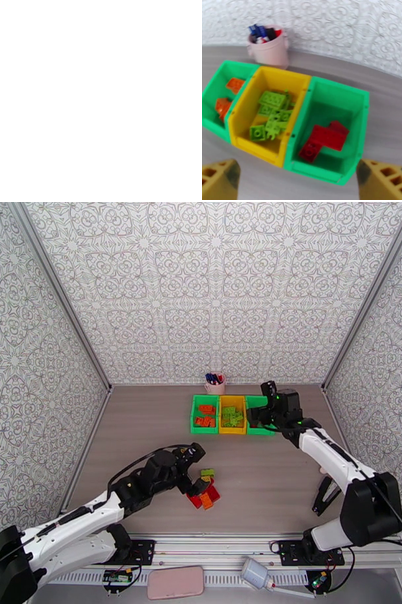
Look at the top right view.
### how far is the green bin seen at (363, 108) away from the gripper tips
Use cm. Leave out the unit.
18.4

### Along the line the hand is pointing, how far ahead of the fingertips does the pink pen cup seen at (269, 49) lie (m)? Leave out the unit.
0.260

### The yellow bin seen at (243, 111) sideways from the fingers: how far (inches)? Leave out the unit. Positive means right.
-4.5

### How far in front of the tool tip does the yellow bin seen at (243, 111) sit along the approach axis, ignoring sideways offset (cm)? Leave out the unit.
16.3

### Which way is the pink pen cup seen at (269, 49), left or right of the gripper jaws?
left

